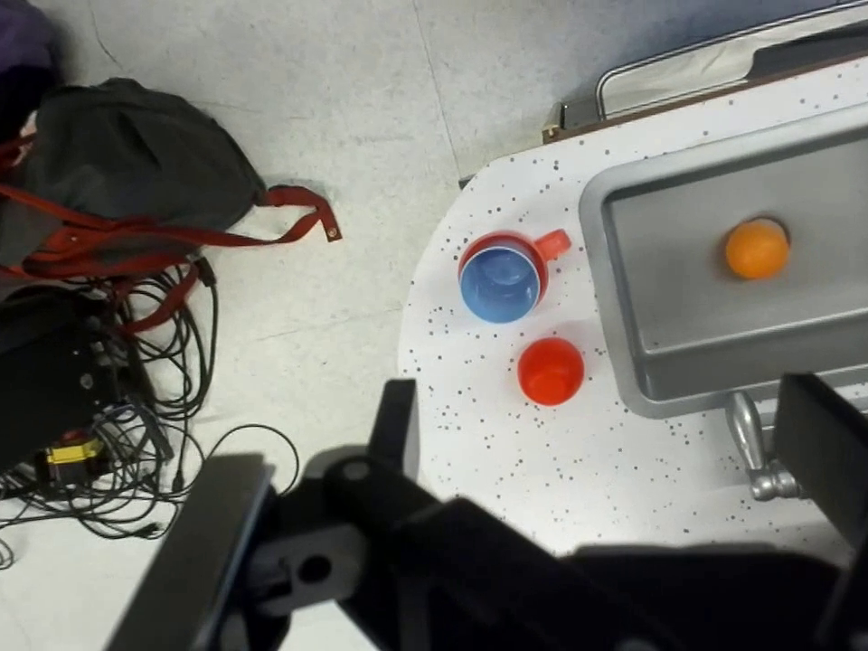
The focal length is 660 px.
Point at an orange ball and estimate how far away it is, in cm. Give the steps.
Location: (756, 250)
Opposite edges: (757, 218), (757, 279)
Size in the image = 279 − 218 = 61 px
Physical size ≈ 4.5 cm
Depth = focal length × physical size ÷ size in the image = 660 × 4.5 ÷ 61 = 48.7 cm
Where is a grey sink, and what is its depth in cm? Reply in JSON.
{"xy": [849, 199], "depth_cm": 47.4}
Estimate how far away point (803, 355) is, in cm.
47.6
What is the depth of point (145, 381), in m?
1.187
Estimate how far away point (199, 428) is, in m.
1.220
